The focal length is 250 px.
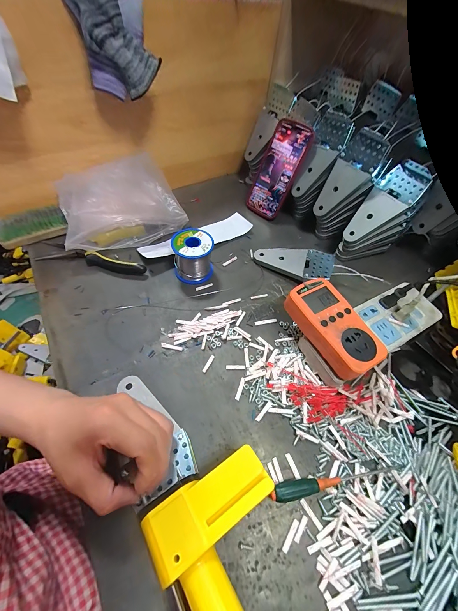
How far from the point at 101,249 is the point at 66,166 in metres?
0.178

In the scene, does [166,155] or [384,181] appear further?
[166,155]

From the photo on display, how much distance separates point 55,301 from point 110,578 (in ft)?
1.106

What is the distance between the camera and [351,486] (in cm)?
26.4

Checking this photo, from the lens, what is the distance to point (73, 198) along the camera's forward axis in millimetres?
414

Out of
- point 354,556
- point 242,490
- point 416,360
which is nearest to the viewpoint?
point 242,490

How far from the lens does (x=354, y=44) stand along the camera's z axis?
1.659ft

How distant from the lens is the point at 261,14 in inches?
17.40

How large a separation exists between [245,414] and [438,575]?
0.224m

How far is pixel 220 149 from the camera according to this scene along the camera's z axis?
589 mm

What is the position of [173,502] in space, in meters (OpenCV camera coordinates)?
(-0.048, 0.169, 0.210)

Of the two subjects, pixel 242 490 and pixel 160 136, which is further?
pixel 160 136

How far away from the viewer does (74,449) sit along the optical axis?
202 millimetres

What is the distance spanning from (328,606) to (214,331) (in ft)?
0.957

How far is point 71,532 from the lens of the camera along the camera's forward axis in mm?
279

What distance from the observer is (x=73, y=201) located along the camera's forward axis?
414 mm

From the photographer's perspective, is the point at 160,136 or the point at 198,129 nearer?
the point at 160,136

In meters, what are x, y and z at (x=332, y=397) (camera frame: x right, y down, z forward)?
(0.132, 0.117, 0.311)

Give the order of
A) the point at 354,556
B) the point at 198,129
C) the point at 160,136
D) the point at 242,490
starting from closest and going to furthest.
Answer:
the point at 242,490, the point at 354,556, the point at 160,136, the point at 198,129

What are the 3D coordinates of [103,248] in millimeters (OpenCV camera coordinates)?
(-218, -98, 424)

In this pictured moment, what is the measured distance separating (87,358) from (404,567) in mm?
413

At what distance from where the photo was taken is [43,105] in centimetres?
36.2

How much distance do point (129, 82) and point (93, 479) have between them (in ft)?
1.640
